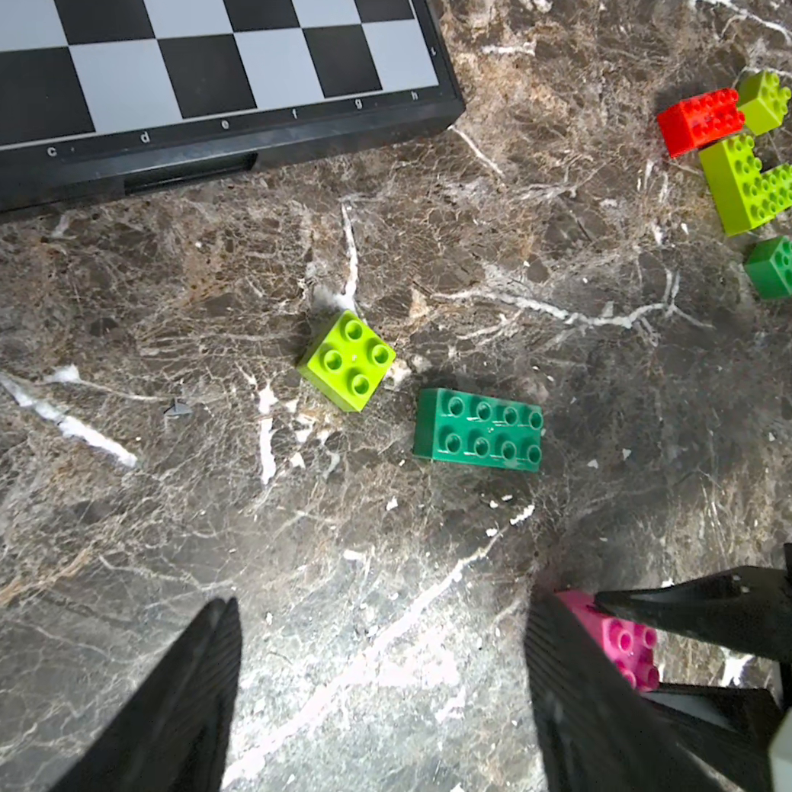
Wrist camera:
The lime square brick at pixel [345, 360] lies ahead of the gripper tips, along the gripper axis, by 13.4 centimeters.
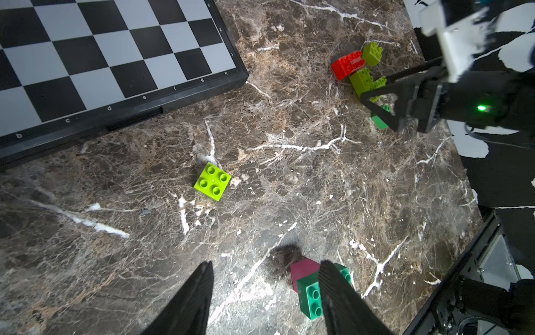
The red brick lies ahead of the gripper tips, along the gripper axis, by 32.1 centimeters.
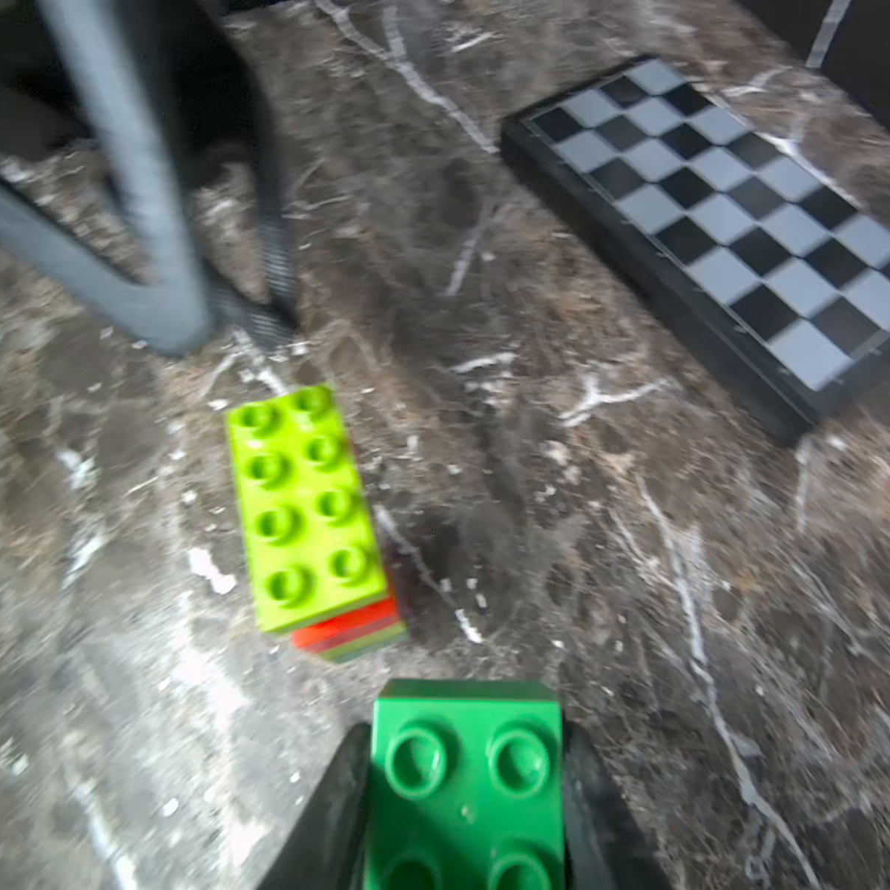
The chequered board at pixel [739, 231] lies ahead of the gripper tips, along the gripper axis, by 27.7 centimeters.
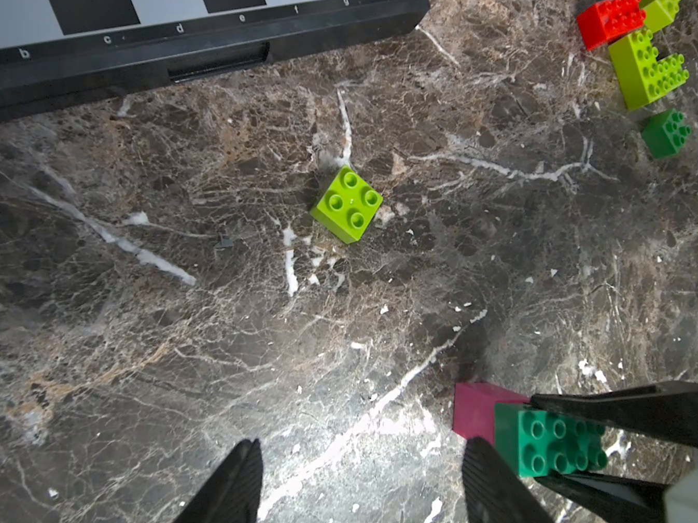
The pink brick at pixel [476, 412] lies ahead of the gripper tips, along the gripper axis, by 9.6 centimeters.
